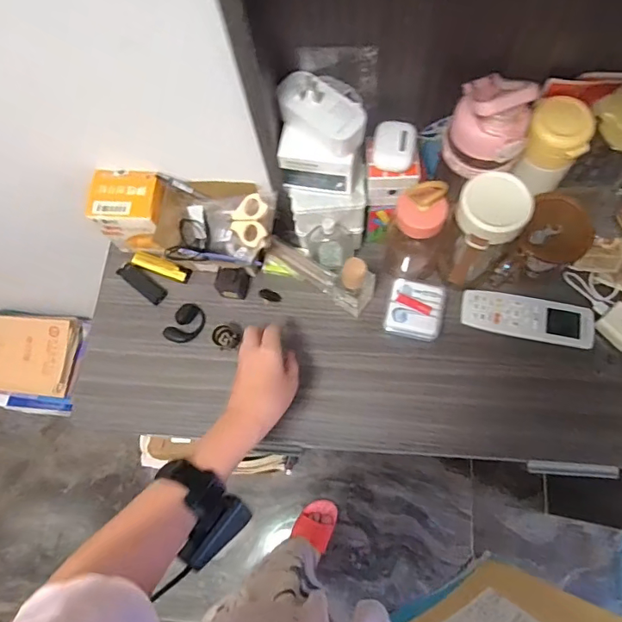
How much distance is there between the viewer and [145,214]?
576 millimetres

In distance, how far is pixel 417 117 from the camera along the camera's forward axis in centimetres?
54.0

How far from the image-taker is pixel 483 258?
550 mm

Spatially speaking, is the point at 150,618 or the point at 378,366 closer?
the point at 150,618

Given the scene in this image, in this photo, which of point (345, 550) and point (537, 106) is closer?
point (537, 106)

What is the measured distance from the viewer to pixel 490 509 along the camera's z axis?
1.235 meters

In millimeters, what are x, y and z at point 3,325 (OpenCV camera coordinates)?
(-699, 33, 1135)

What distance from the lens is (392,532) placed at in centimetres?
121.6

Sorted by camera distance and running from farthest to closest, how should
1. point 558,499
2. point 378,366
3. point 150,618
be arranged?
point 558,499 > point 378,366 > point 150,618

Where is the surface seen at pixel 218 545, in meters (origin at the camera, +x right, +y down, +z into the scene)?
(-0.083, 0.211, 0.436)

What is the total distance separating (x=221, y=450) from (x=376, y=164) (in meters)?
0.330

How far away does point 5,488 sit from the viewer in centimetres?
134.0

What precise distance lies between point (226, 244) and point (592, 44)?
439 millimetres

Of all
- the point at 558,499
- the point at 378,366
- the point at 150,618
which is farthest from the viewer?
the point at 558,499

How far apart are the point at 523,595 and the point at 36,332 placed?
42.98 inches

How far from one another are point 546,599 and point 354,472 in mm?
695

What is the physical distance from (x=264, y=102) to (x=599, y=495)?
103.4 cm

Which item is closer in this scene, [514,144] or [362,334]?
[514,144]

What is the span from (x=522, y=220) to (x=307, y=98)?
24.5 centimetres

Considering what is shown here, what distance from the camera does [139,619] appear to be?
0.891 ft

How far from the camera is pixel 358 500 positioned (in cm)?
125.6

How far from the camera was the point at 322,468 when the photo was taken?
4.196ft

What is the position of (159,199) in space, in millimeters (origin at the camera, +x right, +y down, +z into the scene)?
(-184, -136, 598)
